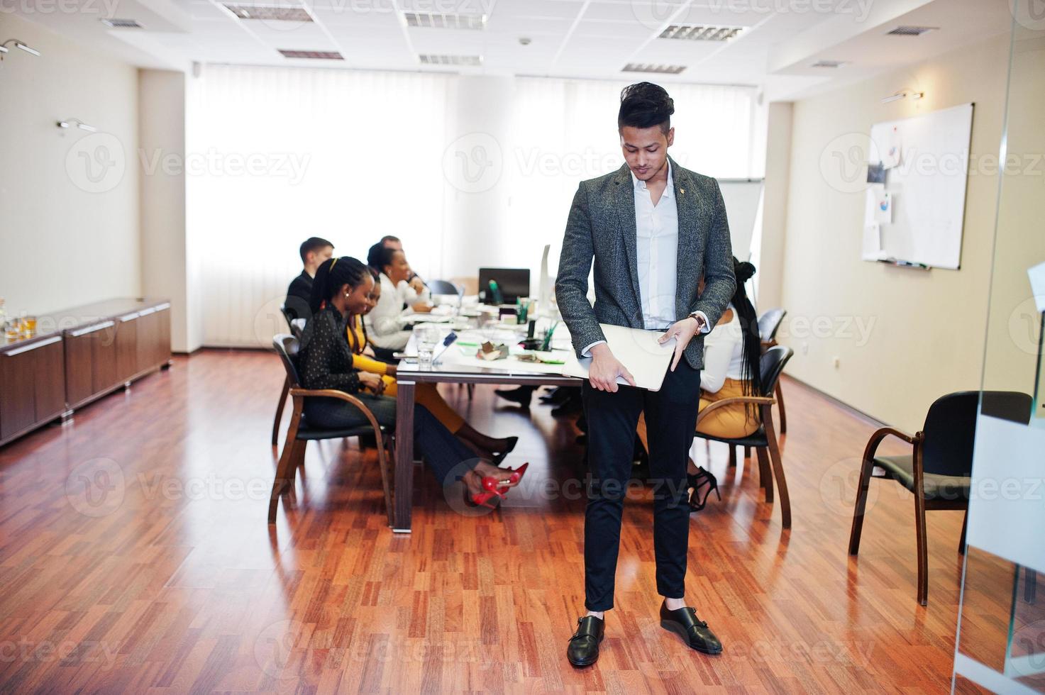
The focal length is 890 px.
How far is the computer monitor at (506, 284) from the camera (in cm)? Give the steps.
Endpoints: (478, 285), (530, 285)
Real size ≈ 39.6 cm
Apparent size = 530 - 478 = 52 px
Distance from the camera = focal length * real size / apparent size = 890 * 39.6 / 52 = 677.8 cm
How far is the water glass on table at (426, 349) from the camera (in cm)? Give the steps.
Endpoints: (428, 323), (428, 369)
Real size ≈ 20.2 cm
Apparent size = 369 - 323 = 46 px
Distance from the camera = focal length * real size / apparent size = 890 * 20.2 / 46 = 390.8 cm
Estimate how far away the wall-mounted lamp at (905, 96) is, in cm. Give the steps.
Endpoints: (882, 98), (925, 94)
Real size ≈ 30.1 cm
Apparent size = sqrt((925 - 882)^2 + (98 - 94)^2) = 43 px
Distance from the camera = focal length * real size / apparent size = 890 * 30.1 / 43 = 623.0 cm
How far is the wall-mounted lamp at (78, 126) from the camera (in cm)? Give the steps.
Endpoints: (55, 125), (96, 128)
Real size ≈ 30.9 cm
Apparent size = sqrt((96 - 55)^2 + (128 - 125)^2) = 41 px
Distance from the camera = focal length * real size / apparent size = 890 * 30.9 / 41 = 670.8 cm
